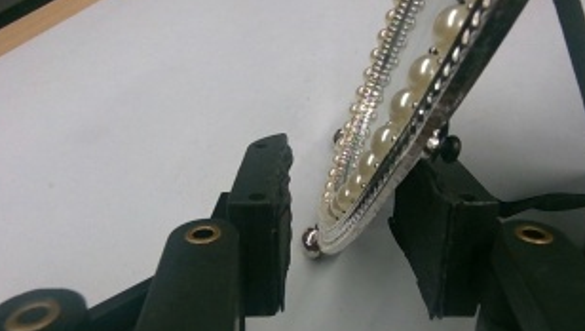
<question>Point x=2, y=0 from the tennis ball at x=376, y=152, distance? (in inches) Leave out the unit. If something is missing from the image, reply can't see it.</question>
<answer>can't see it</answer>
